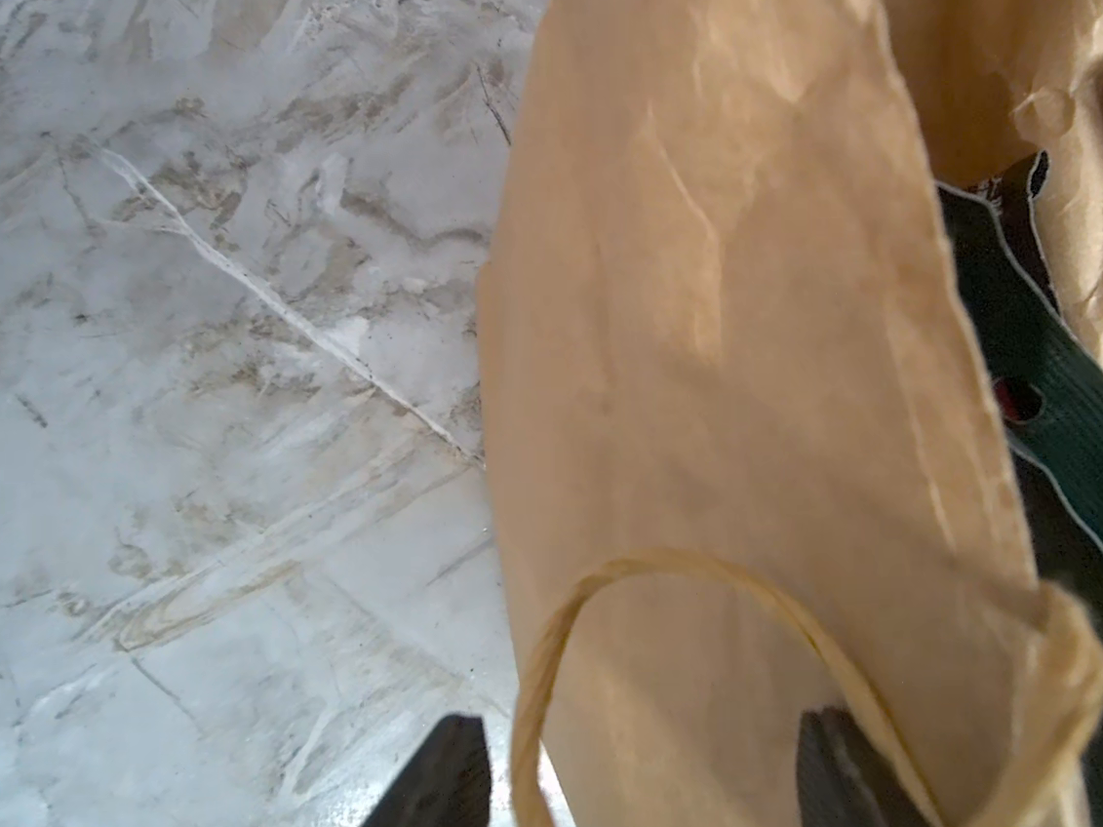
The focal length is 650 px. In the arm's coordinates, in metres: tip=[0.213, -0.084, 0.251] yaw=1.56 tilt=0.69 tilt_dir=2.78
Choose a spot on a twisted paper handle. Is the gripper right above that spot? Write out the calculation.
Twisted paper handle: at (1073, 718)
Going straight down, the gripper lands at: (518, 568)
Offset right in the image: about 0.029 m
Offset up in the image: about 0.014 m (measured parallel to the ground, though from here the point appears below the landing spot)
Image right, in the arm's axes = (cos(yaw), sin(yaw)) = (cos(1.56), sin(1.56)) = (0.011, 1.000)
Image up, in the arm's axes = (-sin(yaw), cos(yaw)) = (-1.000, 0.011)
Move = offset right * image right + offset up * image up = 0.029 * (0.011, 1.000) + 0.014 * (-1.000, 0.011) = (-0.014, 0.029) m
Target = tip + move = (0.213, -0.084) + (-0.014, 0.029) = (0.199, -0.055) m
Length of the move = sqrt((-0.014)^2 + 0.029^2) = 0.032 m
Lined up (within 0.02 m)? 0.032 >= 0.02, so no
